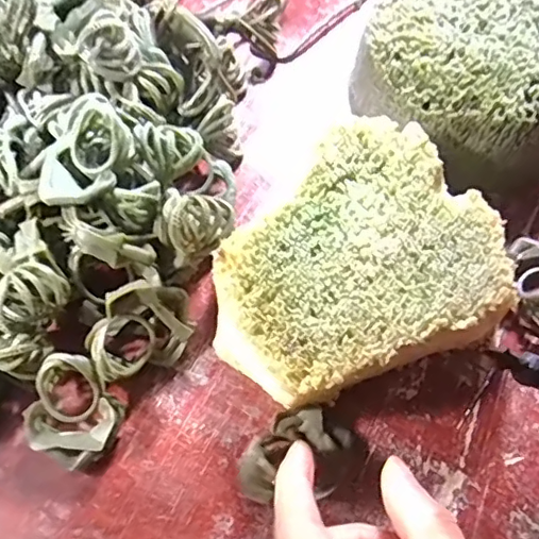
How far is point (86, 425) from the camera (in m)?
0.21
